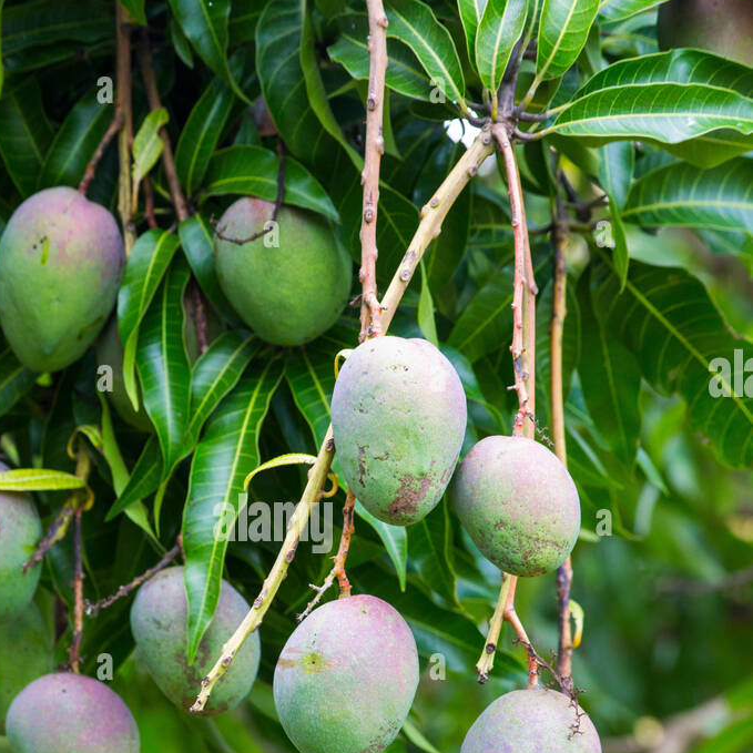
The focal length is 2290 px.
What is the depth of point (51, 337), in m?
1.380
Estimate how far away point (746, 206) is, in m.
1.371
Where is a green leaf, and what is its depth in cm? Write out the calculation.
Location: (220, 489)
Edges: (189, 653), (254, 363)
Apparent span = sqrt((254 - 189)**2 + (653 - 363)**2) = 297 px
Real span ~ 17.0 cm
Depth = focal length * real span / apparent span = 2290 * 17.0 / 297 = 131.1 cm
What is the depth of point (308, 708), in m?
1.102
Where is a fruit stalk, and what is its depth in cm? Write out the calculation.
Location: (325, 454)
Edges: (200, 713), (487, 130)
Apparent span = sqrt((487 - 200)**2 + (713 - 130)**2) = 650 px
Real span ~ 31.2 cm
Depth = focal length * real span / apparent span = 2290 * 31.2 / 650 = 109.9 cm
